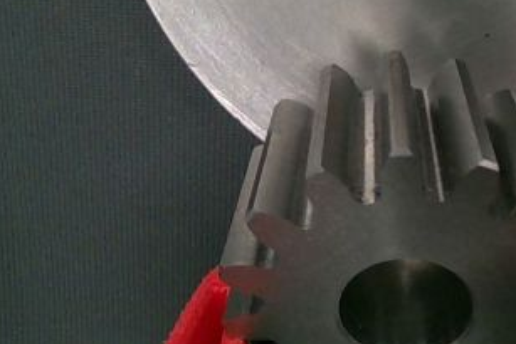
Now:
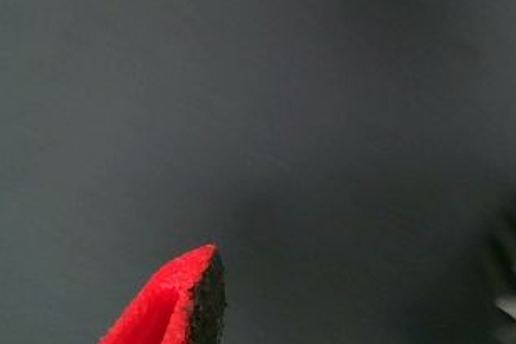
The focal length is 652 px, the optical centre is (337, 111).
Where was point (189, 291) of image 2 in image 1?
on the gripper
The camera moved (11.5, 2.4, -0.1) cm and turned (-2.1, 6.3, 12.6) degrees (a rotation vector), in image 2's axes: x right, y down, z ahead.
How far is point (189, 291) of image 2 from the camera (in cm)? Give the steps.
Same point in image 1: it moves with the camera, so can't triangulate
Depth by eye ≈ 7.9 cm
